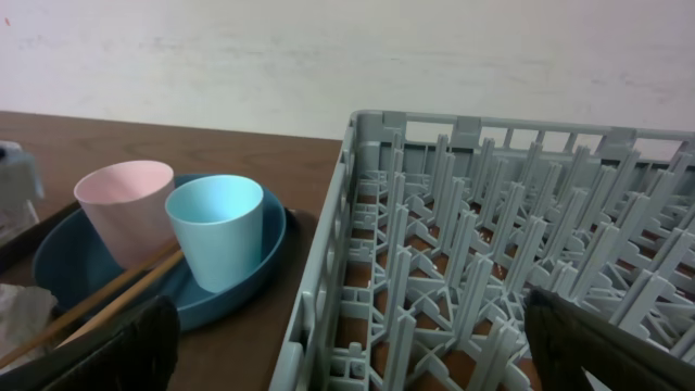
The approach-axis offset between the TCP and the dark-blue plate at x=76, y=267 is one hundred seventy-seven millimetres.
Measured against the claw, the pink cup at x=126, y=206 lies left.
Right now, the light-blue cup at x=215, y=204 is two hundred forty-nine millimetres from the gripper tips.
